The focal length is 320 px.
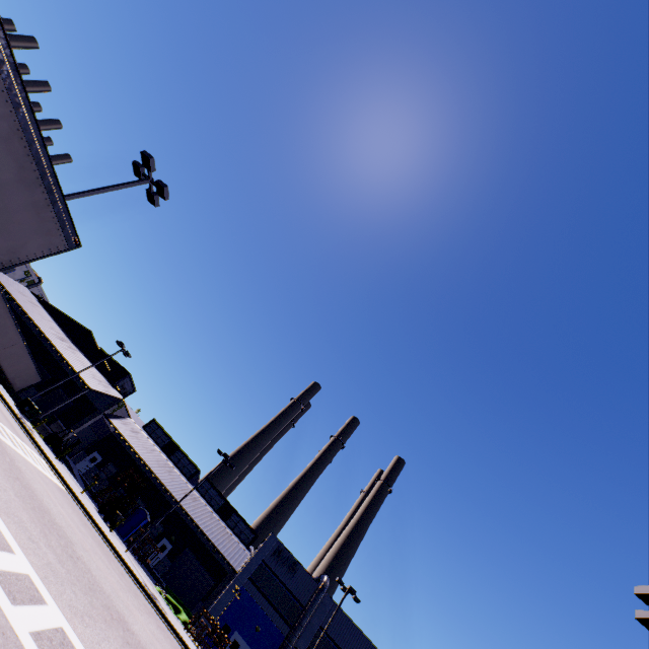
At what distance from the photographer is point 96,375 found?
40156 millimetres

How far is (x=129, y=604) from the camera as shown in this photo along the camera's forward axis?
14.8 m

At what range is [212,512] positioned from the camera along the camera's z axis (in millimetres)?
41062

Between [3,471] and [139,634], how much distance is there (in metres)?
8.12

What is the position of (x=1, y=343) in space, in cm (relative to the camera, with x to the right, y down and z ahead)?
(-3288, 191, 3303)

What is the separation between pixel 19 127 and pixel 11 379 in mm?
45300

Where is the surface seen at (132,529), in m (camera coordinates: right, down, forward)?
(-19.95, 21.32, 33.69)

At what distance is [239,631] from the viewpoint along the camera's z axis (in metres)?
29.9

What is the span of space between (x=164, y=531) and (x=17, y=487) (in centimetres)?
3378

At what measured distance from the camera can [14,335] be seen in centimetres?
3356

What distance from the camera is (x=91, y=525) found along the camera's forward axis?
71.3ft

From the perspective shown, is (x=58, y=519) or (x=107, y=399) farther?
(x=107, y=399)

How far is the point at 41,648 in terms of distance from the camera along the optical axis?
5.69 meters

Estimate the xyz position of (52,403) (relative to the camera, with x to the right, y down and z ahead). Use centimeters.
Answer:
(-3259, 941, 3884)

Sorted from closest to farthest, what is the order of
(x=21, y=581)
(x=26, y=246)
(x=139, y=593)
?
1. (x=26, y=246)
2. (x=21, y=581)
3. (x=139, y=593)

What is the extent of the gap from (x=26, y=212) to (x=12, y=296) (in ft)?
154

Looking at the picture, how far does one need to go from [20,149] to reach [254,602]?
39.8 metres

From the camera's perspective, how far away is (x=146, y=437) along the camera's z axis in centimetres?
4416

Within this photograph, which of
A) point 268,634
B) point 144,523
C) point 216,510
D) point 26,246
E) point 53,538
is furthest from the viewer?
point 216,510

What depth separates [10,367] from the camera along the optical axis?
35531 millimetres

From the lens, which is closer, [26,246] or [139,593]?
[26,246]

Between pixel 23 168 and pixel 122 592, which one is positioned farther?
pixel 122 592

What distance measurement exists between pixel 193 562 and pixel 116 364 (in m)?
26.6
